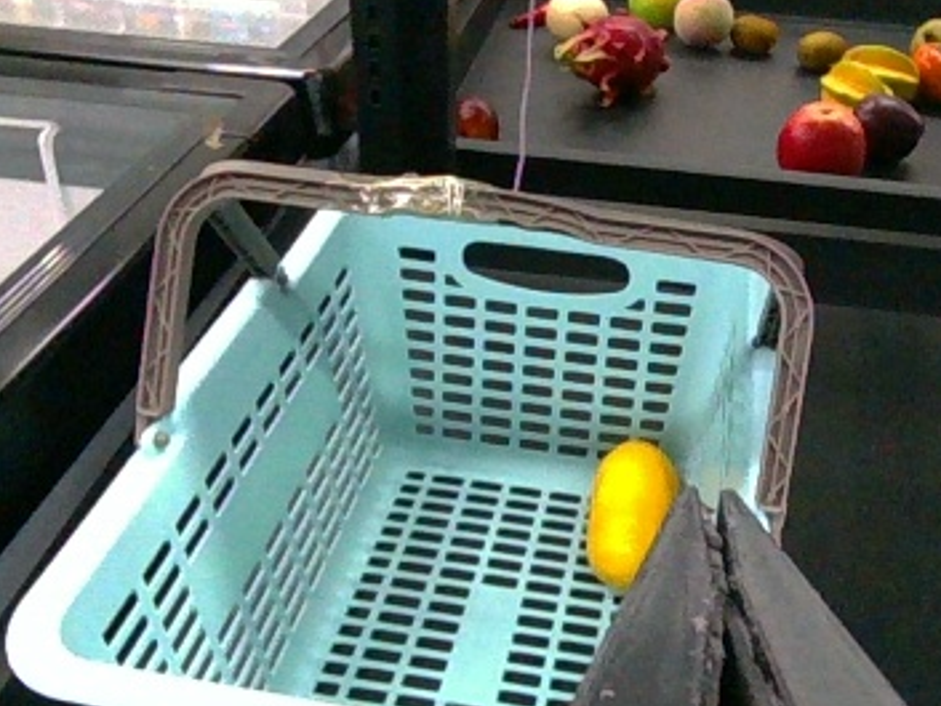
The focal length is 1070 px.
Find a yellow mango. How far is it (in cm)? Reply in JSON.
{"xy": [630, 504], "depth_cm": 66.2}
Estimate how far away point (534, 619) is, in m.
0.657
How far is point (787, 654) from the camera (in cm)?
7.5
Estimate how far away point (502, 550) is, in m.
0.701
